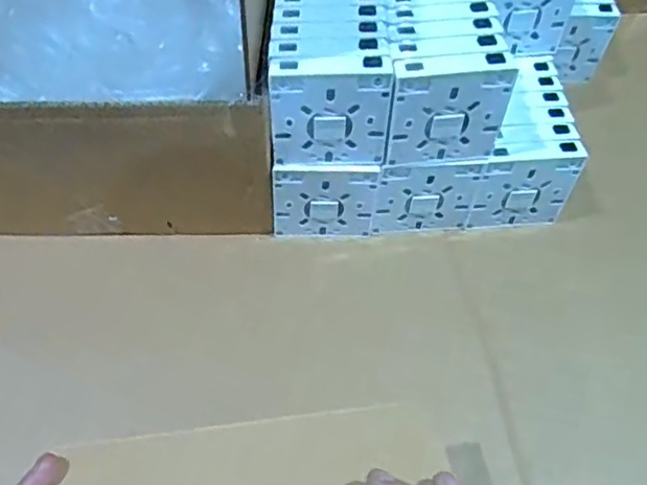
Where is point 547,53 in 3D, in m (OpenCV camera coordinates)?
(0.210, -0.178, 0.564)

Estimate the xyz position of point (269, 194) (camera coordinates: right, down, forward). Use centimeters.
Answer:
(-4.5, -3.9, 49.1)

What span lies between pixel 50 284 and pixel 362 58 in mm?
315

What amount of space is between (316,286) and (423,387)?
4.77 inches

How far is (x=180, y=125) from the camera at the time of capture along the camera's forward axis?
431 mm

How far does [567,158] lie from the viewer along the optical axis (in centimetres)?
49.4

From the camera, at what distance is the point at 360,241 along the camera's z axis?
0.538 m

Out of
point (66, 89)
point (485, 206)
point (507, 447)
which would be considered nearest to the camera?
point (507, 447)

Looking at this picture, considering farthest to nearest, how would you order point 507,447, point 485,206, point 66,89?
point 485,206 > point 66,89 > point 507,447

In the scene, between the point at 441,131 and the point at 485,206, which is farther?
the point at 485,206

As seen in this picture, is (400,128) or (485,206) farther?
(485,206)

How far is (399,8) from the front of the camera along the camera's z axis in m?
0.456

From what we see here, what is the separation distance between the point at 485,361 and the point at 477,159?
0.160 m

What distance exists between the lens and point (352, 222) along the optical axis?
1.722 feet

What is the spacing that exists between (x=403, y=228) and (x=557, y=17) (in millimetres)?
234

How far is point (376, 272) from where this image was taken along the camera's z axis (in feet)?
1.699

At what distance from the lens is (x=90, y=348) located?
0.471 m

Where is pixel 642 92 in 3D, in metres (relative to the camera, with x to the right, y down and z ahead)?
(0.398, -0.187, 0.752)

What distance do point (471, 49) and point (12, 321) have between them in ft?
1.358

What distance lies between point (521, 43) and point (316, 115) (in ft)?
0.787

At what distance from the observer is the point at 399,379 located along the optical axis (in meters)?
0.469

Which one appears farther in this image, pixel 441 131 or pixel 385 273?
pixel 385 273

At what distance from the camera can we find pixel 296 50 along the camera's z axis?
0.420 metres
